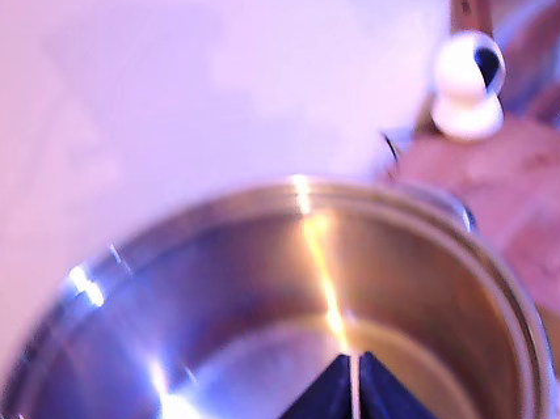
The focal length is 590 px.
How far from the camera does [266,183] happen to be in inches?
12.91

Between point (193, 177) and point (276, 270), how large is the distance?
0.205 metres

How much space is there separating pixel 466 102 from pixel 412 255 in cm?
46.8

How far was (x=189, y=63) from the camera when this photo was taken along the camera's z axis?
48.1cm

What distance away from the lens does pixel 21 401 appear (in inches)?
10.55

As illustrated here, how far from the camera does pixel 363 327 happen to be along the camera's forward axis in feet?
1.111

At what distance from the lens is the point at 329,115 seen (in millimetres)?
635

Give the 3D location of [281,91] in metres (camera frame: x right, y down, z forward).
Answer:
(0.002, -0.111, 0.567)

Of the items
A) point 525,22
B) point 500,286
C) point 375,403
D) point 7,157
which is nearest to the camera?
point 375,403

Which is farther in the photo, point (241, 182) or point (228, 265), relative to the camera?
point (241, 182)

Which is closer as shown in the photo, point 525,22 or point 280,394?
point 280,394

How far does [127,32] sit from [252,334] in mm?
231

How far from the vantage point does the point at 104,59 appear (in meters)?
0.429

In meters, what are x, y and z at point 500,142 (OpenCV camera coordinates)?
(0.270, -0.084, 0.714)

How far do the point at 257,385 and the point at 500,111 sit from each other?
54.3cm

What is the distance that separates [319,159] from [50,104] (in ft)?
0.996

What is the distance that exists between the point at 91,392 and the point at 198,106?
10.54 inches

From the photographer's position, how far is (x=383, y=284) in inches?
12.73

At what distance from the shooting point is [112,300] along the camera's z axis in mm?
308

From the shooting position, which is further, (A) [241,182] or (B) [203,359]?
(A) [241,182]

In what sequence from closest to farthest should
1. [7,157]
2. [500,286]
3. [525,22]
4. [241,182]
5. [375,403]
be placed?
[375,403] < [500,286] < [7,157] < [241,182] < [525,22]

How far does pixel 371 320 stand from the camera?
1.104 feet

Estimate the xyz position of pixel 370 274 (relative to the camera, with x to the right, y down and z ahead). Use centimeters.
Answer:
(5.0, 3.6, 32.6)
